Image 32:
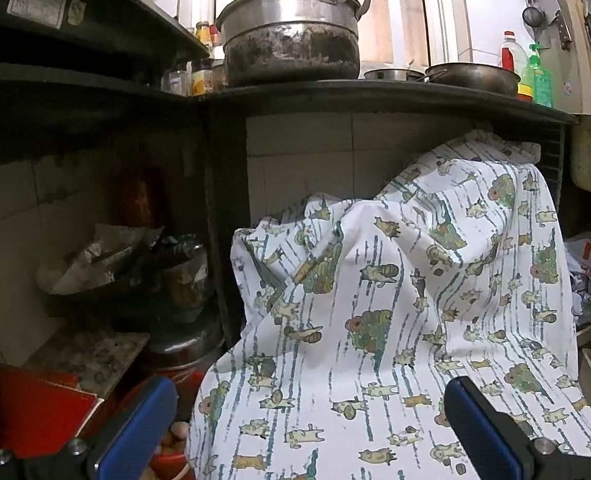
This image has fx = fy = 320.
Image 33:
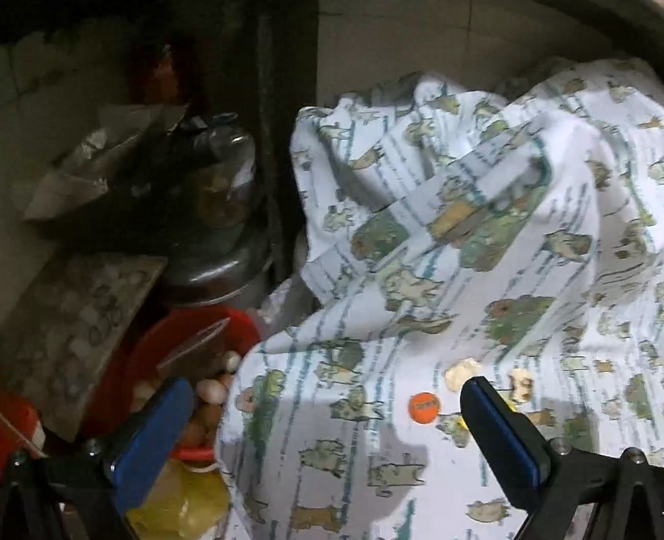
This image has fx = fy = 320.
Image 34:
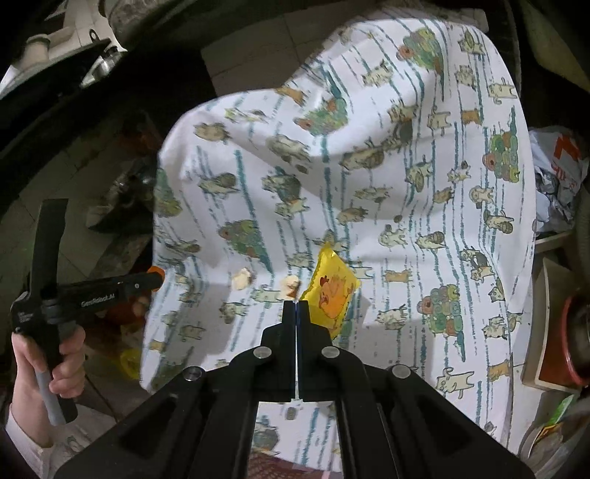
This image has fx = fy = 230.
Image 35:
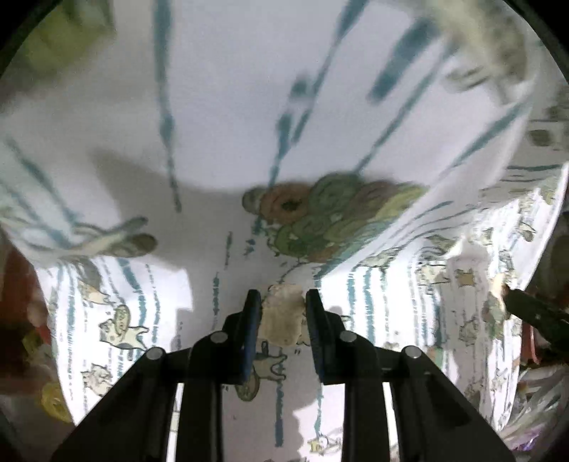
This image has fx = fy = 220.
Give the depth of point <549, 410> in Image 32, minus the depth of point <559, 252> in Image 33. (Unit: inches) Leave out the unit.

4.4

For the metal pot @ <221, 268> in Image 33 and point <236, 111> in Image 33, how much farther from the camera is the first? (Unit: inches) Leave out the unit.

3.2

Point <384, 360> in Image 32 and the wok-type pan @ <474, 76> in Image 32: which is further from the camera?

wok-type pan @ <474, 76> in Image 32

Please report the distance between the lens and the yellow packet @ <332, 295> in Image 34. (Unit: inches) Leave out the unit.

5.8

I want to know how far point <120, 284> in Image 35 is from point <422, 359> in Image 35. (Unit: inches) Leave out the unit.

6.6

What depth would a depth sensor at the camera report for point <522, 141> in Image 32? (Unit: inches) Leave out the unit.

24.1

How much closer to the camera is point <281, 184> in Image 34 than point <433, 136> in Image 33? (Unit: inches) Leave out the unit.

2.0

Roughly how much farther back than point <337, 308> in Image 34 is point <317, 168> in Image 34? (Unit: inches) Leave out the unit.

2.7

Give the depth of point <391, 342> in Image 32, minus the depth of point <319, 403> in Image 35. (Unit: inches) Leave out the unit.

12.7

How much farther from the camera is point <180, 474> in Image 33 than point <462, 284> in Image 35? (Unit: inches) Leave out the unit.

6.1

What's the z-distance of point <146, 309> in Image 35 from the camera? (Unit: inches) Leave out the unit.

5.4

